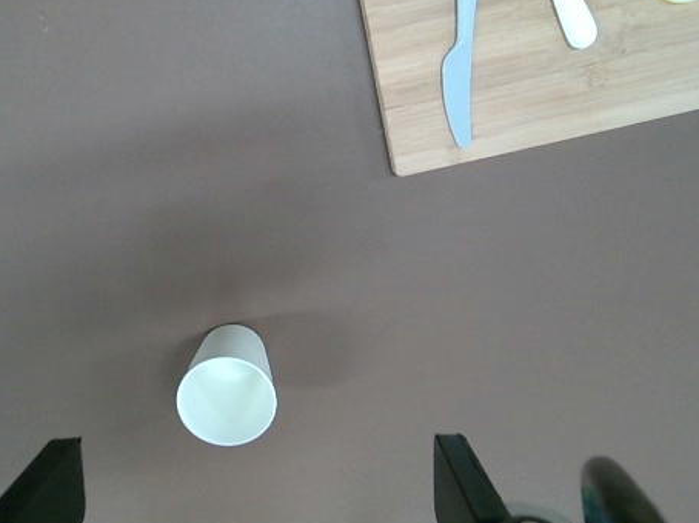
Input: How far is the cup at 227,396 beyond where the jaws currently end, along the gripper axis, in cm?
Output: 32.1
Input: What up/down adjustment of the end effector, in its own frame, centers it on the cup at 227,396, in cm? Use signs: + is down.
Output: 11.8
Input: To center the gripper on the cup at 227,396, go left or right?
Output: left
